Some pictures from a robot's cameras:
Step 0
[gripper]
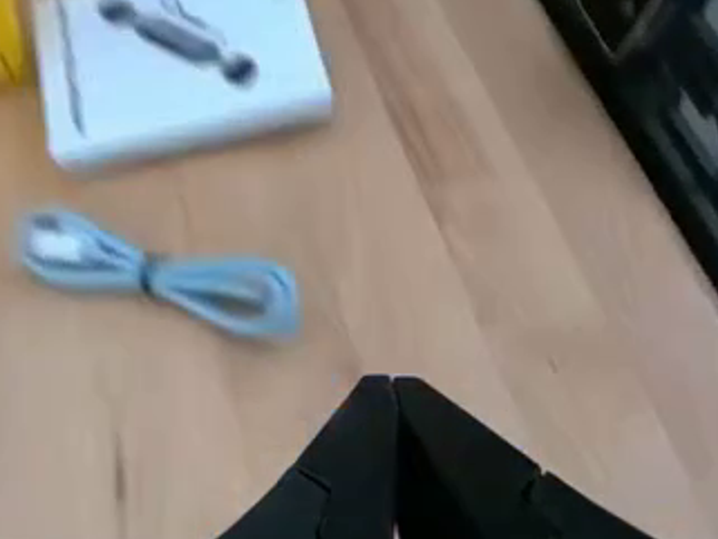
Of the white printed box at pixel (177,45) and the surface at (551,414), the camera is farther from the white printed box at pixel (177,45).
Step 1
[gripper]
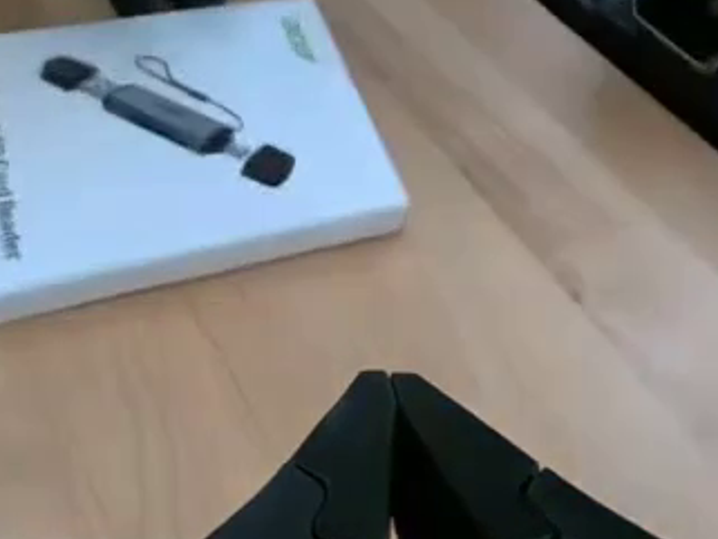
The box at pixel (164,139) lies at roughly 195 mm from the camera.
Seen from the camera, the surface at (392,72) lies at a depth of 262 mm.
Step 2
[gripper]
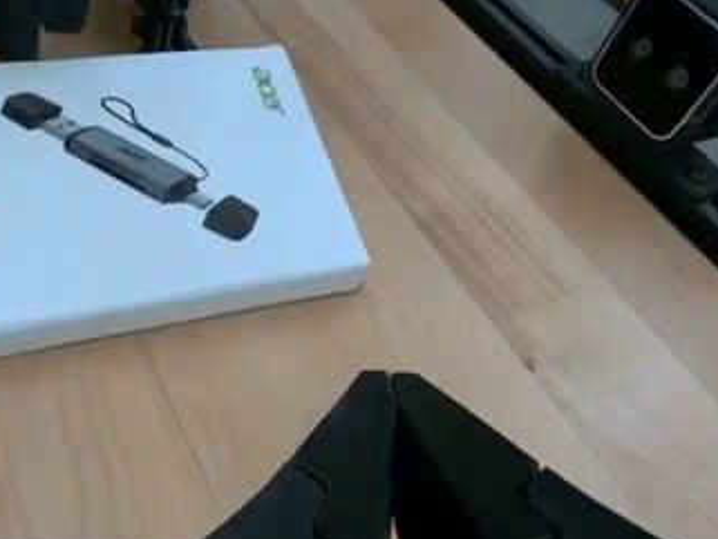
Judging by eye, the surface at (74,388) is 170 mm from the camera.
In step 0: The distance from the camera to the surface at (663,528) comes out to 245 mm.
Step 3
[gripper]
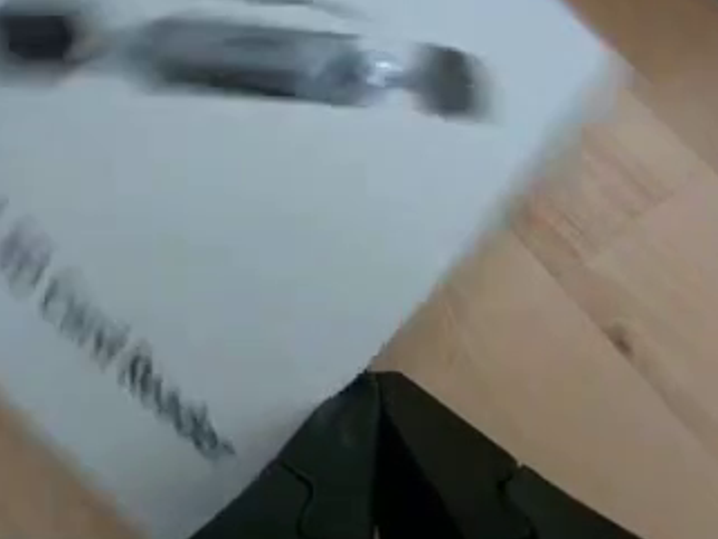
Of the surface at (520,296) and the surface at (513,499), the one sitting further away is the surface at (520,296).
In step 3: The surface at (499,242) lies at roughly 131 mm from the camera.
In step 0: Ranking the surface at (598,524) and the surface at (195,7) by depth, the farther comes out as the surface at (195,7).
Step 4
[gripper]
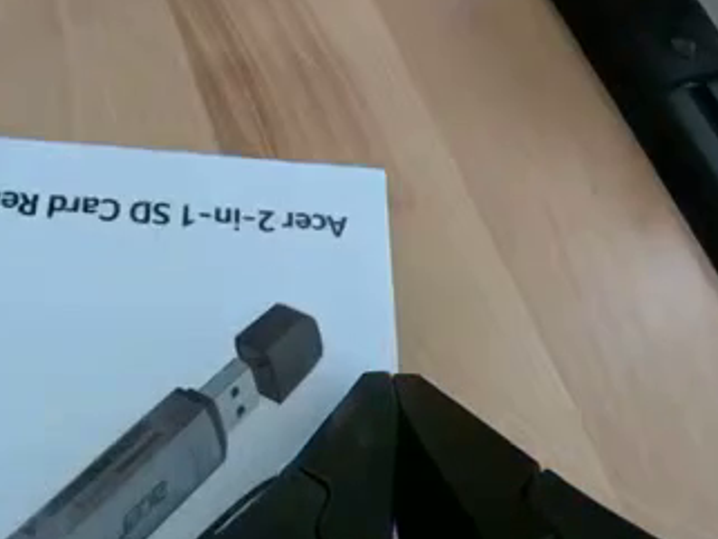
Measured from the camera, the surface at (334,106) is 157 mm away.
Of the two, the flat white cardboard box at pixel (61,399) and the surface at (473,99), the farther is the surface at (473,99).
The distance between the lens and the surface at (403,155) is 156 mm.
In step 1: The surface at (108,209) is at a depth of 182 mm.
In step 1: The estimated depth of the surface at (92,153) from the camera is 189 mm.
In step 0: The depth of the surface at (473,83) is 334 mm.
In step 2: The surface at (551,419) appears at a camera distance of 198 mm.
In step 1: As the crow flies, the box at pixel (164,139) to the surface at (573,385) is 126 mm.
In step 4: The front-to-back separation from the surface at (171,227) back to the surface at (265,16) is 35 mm.
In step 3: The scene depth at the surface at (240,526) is 61 mm.
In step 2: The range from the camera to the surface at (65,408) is 167 mm.
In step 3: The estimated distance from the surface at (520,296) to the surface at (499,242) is 11 mm.
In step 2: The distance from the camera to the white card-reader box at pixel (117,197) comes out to 188 mm.
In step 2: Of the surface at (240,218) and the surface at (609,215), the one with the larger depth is the surface at (609,215).
